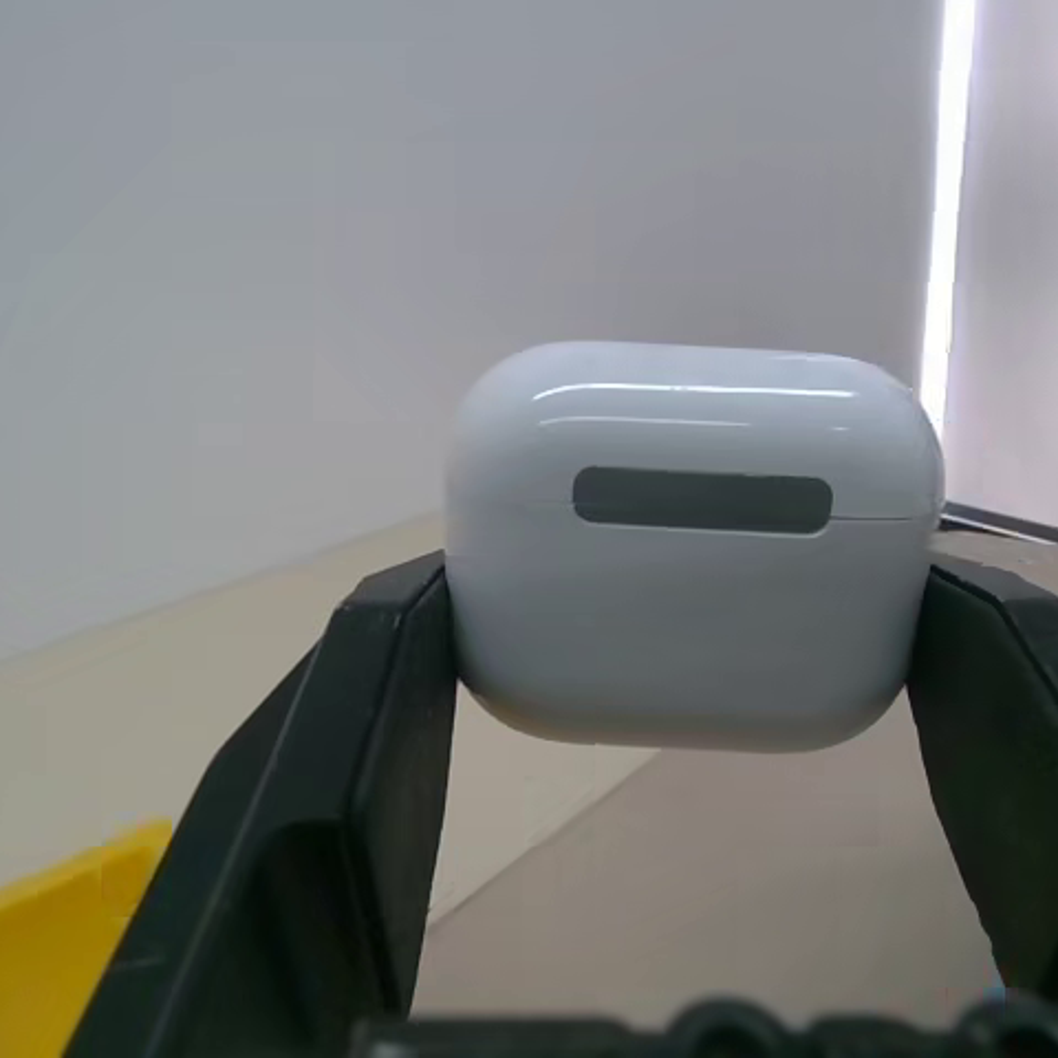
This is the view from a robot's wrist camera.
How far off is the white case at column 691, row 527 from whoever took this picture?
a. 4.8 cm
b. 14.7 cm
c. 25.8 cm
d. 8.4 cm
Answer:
d.
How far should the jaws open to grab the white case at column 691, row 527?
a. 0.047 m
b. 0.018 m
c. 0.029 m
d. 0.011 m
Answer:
a.
